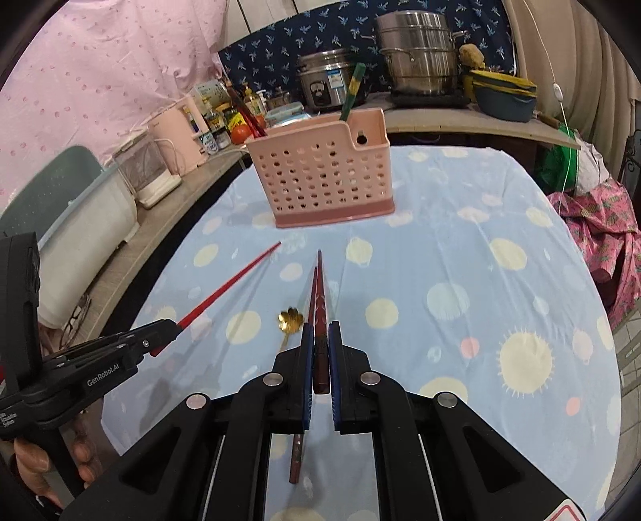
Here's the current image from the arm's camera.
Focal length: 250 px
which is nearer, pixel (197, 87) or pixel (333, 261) Pixel (333, 261)
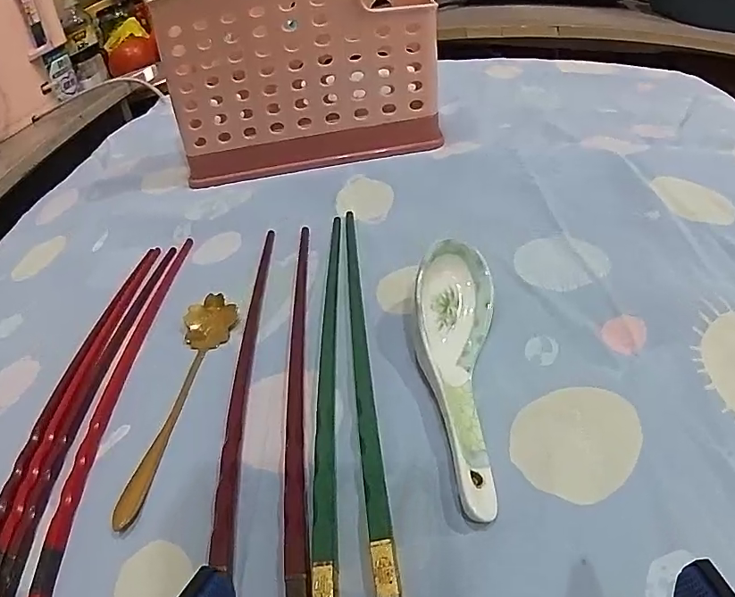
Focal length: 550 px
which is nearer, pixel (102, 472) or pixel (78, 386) Pixel (102, 472)
